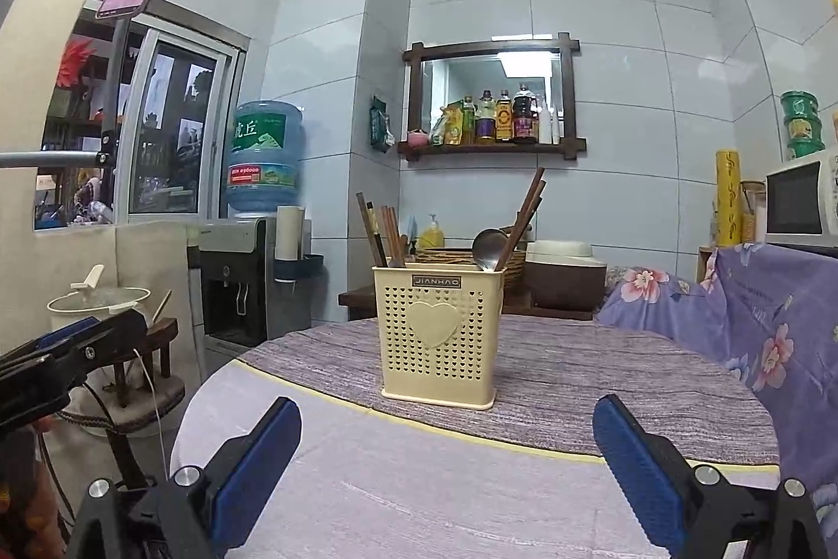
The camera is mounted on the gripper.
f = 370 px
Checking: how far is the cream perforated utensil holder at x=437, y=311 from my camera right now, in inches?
Roughly 15.1 inches.
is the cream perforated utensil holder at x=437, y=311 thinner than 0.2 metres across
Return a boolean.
True
